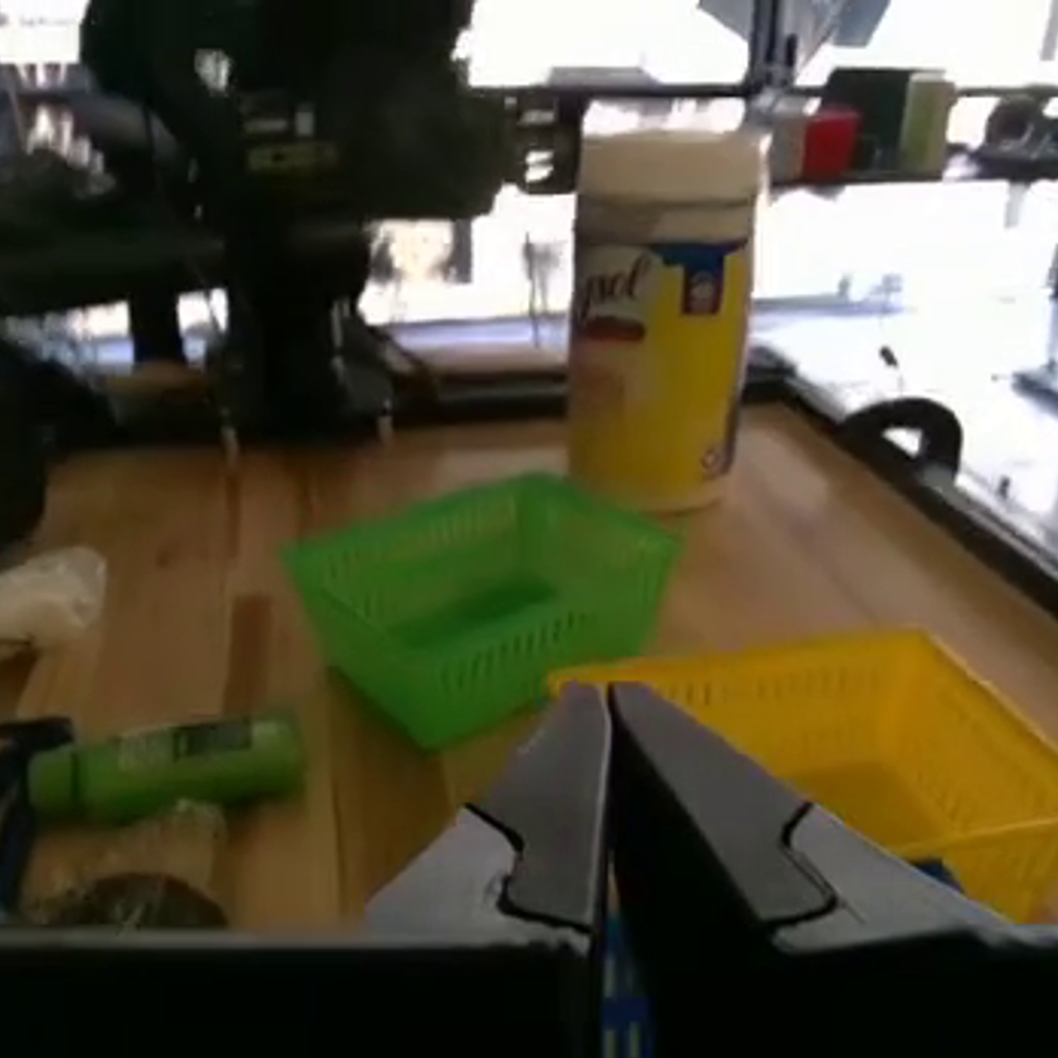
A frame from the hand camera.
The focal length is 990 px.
For someone facing the lens head-on, which arm, right or left, could reach the green bottle at (x=117, y=779) without crossing their body? right
Suppose the robot wants the green bottle at (x=117, y=779) dead centre in its view. Should it rotate the camera left or right? left
